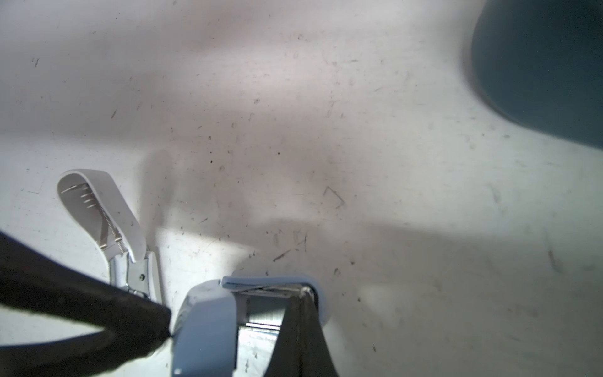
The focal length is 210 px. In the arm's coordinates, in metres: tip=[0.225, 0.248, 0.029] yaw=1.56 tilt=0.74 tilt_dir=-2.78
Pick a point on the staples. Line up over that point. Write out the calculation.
Staples: at (262, 313)
Going straight down, the gripper lands at: (306, 297)
Gap right in the image ≈ -0.018 m
Gap up in the image ≈ -0.005 m
Image right, in the arm's axes = (cos(yaw), sin(yaw)) = (cos(1.56), sin(1.56)) = (0.011, 1.000)
Image up, in the arm's axes = (-sin(yaw), cos(yaw)) = (-1.000, 0.011)
Move = gap right × image right + gap up × image up = -0.018 × (0.011, 1.000) + (-0.005) × (-1.000, 0.011) = (0.005, -0.018) m
Goal = tip + move = (0.225, 0.248) + (0.005, -0.018) = (0.230, 0.230) m
Length of the move = √(0.005² + (-0.018)²) = 0.019 m
Lined up to begin with (within 0.02 m)? 0.019 < 0.02, so yes
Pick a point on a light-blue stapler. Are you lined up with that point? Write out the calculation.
Light-blue stapler: at (205, 326)
Going straight down, the gripper lands at: (306, 297)
Gap right in the image ≈ -0.016 m
Gap up in the image ≈ 0.004 m
Image right, in the arm's axes = (cos(yaw), sin(yaw)) = (cos(1.56), sin(1.56)) = (0.011, 1.000)
Image up, in the arm's axes = (-sin(yaw), cos(yaw)) = (-1.000, 0.011)
Move = gap right × image right + gap up × image up = -0.016 × (0.011, 1.000) + 0.004 × (-1.000, 0.011) = (-0.004, -0.016) m
Goal = tip + move = (0.225, 0.248) + (-0.004, -0.016) = (0.221, 0.232) m
Length of the move = √((-0.004)² + (-0.016)²) = 0.016 m
Lined up (within 0.02 m)? 0.016 < 0.02, so yes
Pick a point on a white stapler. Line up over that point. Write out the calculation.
White stapler: at (97, 215)
Going straight down, the gripper lands at: (306, 297)
Gap right in the image ≈ -0.122 m
Gap up in the image ≈ 0.041 m
Image right, in the arm's axes = (cos(yaw), sin(yaw)) = (cos(1.56), sin(1.56)) = (0.011, 1.000)
Image up, in the arm's axes = (-sin(yaw), cos(yaw)) = (-1.000, 0.011)
Move = gap right × image right + gap up × image up = -0.122 × (0.011, 1.000) + 0.041 × (-1.000, 0.011) = (-0.042, -0.122) m
Goal = tip + move = (0.225, 0.248) + (-0.042, -0.122) = (0.183, 0.126) m
Length of the move = √((-0.042)² + (-0.122)²) = 0.129 m
Lined up to begin with (within 0.02 m)? 0.129 ≥ 0.02, so no
